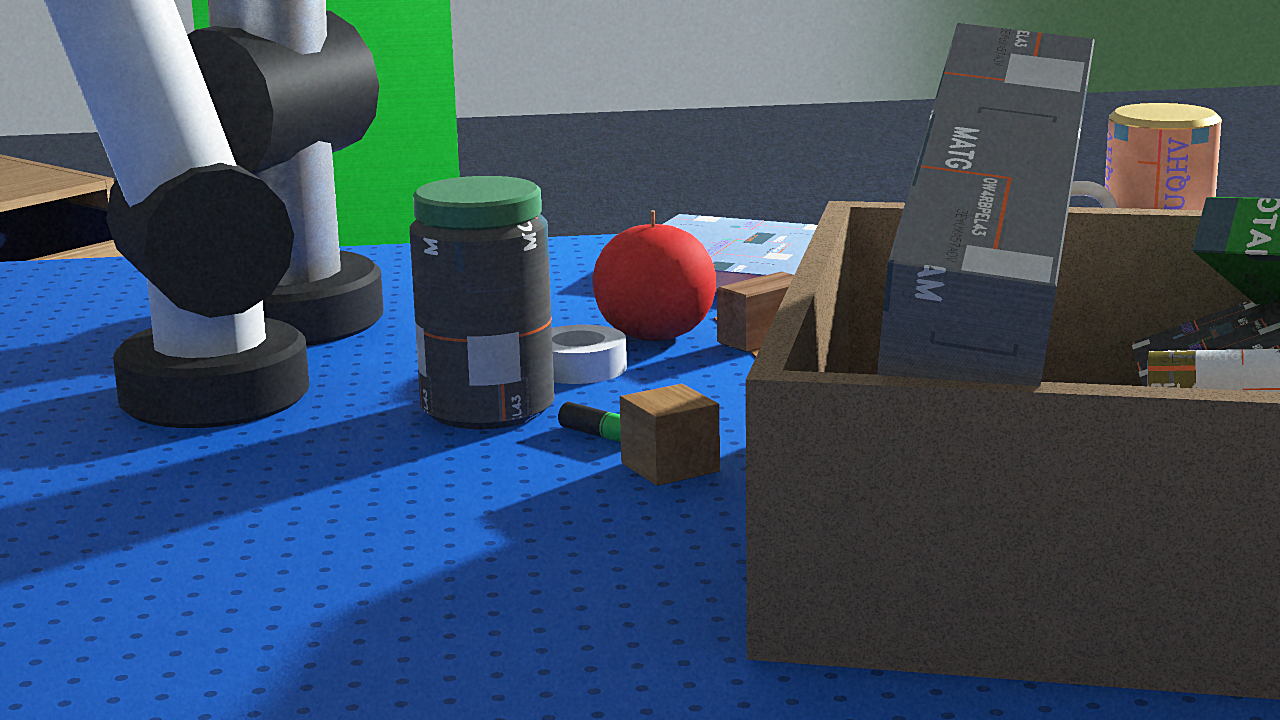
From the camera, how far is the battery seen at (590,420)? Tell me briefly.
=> 100cm or so.
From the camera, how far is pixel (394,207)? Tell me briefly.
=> 391cm or so.
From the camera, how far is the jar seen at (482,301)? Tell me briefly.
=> 99cm or so.
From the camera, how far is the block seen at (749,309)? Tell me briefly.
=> 113cm or so.
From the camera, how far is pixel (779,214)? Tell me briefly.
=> 424cm or so.
